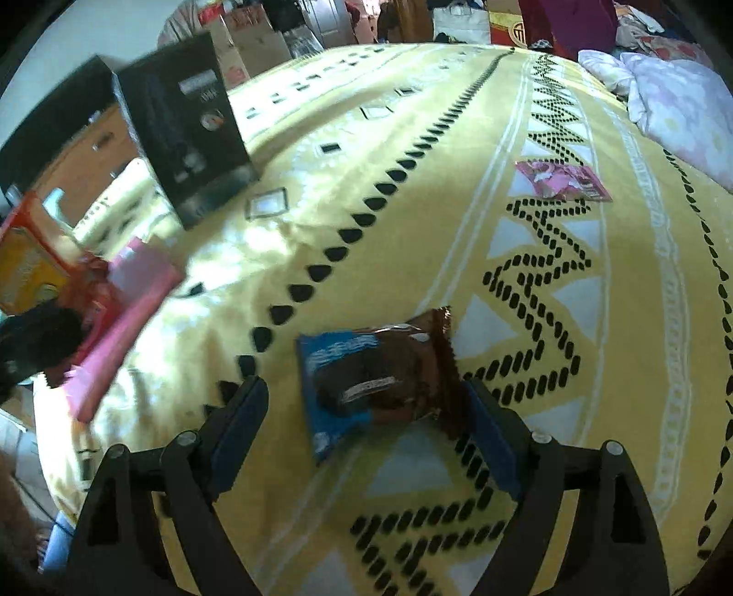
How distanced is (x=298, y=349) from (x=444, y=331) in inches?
3.03

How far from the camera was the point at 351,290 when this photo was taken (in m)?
0.163

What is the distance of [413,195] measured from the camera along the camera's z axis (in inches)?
7.84

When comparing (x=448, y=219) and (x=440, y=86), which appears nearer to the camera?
(x=448, y=219)

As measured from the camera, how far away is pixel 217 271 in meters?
0.196

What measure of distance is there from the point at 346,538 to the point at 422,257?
0.155 m

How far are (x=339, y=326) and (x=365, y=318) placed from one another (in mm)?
15

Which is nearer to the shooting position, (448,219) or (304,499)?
(304,499)

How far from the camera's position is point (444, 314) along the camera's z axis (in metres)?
0.128

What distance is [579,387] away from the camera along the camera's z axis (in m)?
0.103

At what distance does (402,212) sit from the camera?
0.623ft

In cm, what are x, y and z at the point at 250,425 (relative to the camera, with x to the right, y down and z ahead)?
(-4.3, 4.4, 9.2)

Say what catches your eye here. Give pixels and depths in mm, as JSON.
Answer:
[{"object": "tall black box", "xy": [183, 133], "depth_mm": 193}, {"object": "flat pink box", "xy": [127, 314], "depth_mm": 184}, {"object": "bedspread", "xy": [390, 206], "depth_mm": 196}, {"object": "pink packet", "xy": [563, 181], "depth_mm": 180}]

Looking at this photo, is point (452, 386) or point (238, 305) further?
point (238, 305)

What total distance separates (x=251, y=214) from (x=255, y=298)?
97 mm

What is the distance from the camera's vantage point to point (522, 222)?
16.5 cm

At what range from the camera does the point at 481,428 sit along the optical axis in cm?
8.9

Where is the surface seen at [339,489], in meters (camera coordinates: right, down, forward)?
(-0.012, 0.080, 0.105)
